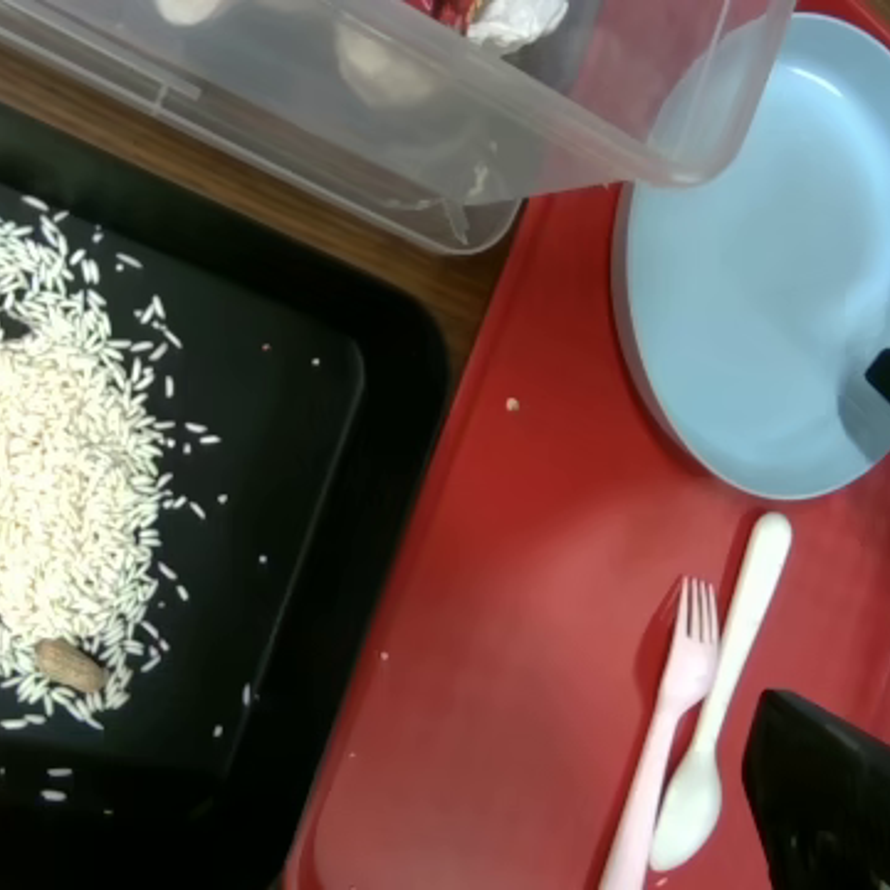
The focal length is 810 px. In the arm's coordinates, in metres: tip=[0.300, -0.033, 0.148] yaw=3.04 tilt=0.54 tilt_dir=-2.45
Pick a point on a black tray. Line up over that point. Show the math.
Black tray: at (312, 367)
Going straight down, the gripper lands at: (164, 520)
Error right in the image: about 0.046 m
Error up in the image: about 0.046 m
Image right, in the arm's axes = (cos(yaw), sin(yaw)) = (cos(3.04), sin(3.04)) = (-0.995, 0.101)
Image up, in the arm's axes = (-sin(yaw), cos(yaw)) = (-0.101, -0.995)
Move = error right * image right + error up * image up = 0.046 * (-0.995, 0.101) + 0.046 * (-0.101, -0.995) = (-0.050, -0.041) m
Goal = tip + move = (0.300, -0.033) + (-0.050, -0.041) = (0.250, -0.074) m
Distance to move = sqrt((-0.050)^2 + (-0.041)^2) = 0.065 m
Already lined up (within 0.02 m)? 0.065 >= 0.02, so no
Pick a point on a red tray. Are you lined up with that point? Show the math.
Red tray: at (478, 767)
Going straight down, the gripper lands at: (164, 520)
Error right in the image: about 0.113 m
Error up in the image: about -0.099 m
Image right, in the arm's axes = (cos(yaw), sin(yaw)) = (cos(3.04), sin(3.04)) = (-0.995, 0.101)
Image up, in the arm's axes = (-sin(yaw), cos(yaw)) = (-0.101, -0.995)
Move = error right * image right + error up * image up = 0.113 * (-0.995, 0.101) + (-0.099) * (-0.101, -0.995) = (-0.102, 0.110) m
Goal = tip + move = (0.300, -0.033) + (-0.102, 0.110) = (0.198, 0.077) m
Distance to move = sqrt((-0.102)^2 + 0.110^2) = 0.150 m
Lined up (within 0.02 m)? 0.150 >= 0.02, so no
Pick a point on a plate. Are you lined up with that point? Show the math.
Plate: at (784, 268)
Going straight down, the gripper lands at: (164, 520)
Error right in the image: about 0.252 m
Error up in the image: about 0.091 m
Image right, in the arm's axes = (cos(yaw), sin(yaw)) = (cos(3.04), sin(3.04)) = (-0.995, 0.101)
Image up, in the arm's axes = (-sin(yaw), cos(yaw)) = (-0.101, -0.995)
Move = error right * image right + error up * image up = 0.252 * (-0.995, 0.101) + 0.091 * (-0.101, -0.995) = (-0.260, -0.065) m
Goal = tip + move = (0.300, -0.033) + (-0.260, -0.065) = (0.040, -0.098) m
Distance to move = sqrt((-0.260)^2 + (-0.065)^2) = 0.268 m
Lined up (within 0.02 m)? 0.268 >= 0.02, so no
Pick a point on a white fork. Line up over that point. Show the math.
White fork: at (693, 656)
Going straight down, the gripper lands at: (164, 520)
Error right in the image: about 0.211 m
Error up in the image: about -0.068 m
Image right, in the arm's axes = (cos(yaw), sin(yaw)) = (cos(3.04), sin(3.04)) = (-0.995, 0.101)
Image up, in the arm's axes = (-sin(yaw), cos(yaw)) = (-0.101, -0.995)
Move = error right * image right + error up * image up = 0.211 * (-0.995, 0.101) + (-0.068) * (-0.101, -0.995) = (-0.203, 0.089) m
Goal = tip + move = (0.300, -0.033) + (-0.203, 0.089) = (0.097, 0.056) m
Distance to move = sqrt((-0.203)^2 + 0.089^2) = 0.222 m
Already lined up (within 0.02 m)? 0.222 >= 0.02, so no
